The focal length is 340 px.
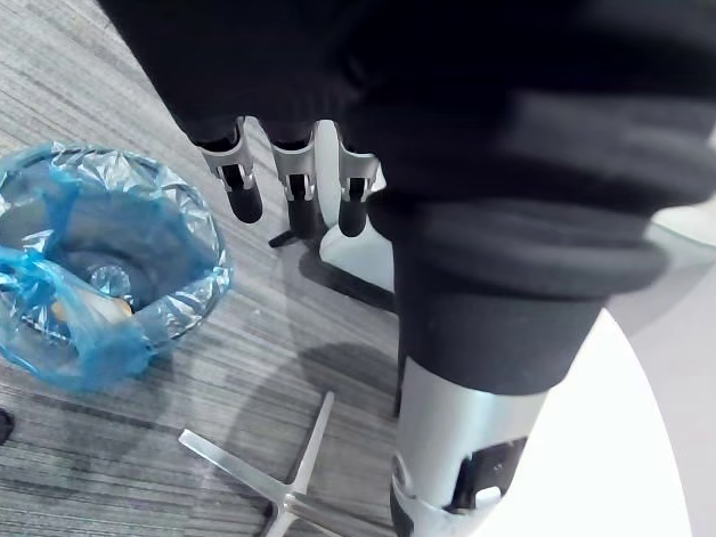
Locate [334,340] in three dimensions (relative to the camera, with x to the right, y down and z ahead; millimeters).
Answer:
(-58, 178, 845)

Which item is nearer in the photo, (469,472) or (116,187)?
(469,472)

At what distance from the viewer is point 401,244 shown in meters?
0.059

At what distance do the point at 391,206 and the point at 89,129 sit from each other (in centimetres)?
76.6

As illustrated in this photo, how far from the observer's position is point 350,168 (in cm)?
14.2

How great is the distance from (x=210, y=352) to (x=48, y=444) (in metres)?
0.245

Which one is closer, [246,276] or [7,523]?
[7,523]

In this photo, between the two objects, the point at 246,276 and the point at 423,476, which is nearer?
the point at 423,476

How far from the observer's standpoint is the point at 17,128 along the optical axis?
0.557 m

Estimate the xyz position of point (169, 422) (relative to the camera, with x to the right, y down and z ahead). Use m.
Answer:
(-0.317, 0.259, 0.585)

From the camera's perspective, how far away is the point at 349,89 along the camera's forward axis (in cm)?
5.8

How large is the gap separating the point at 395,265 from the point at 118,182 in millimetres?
431

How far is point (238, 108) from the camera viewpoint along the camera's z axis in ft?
0.259

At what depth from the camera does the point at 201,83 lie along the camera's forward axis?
2.86 inches

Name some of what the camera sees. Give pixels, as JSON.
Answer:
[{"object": "blue-lined small bin", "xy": [210, 267]}]

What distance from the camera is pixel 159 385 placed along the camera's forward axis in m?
0.588

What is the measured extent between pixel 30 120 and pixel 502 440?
2.615ft

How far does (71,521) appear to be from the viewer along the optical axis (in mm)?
483
